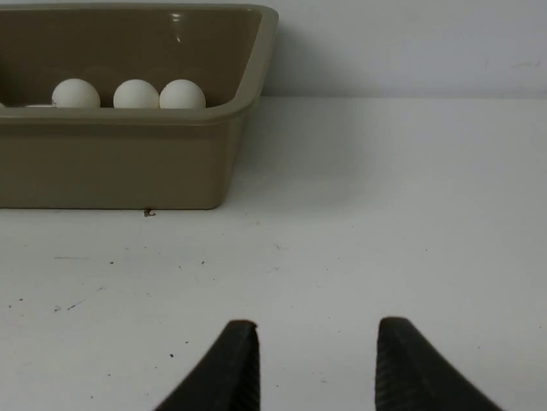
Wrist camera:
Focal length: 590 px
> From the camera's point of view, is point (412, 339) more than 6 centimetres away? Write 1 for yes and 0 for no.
1
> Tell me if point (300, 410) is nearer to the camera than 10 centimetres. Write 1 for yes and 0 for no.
0
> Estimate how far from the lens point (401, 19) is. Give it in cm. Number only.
53.7
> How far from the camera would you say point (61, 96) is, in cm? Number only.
52.4
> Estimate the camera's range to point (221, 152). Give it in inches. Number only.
15.2
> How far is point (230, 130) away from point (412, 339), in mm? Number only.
287
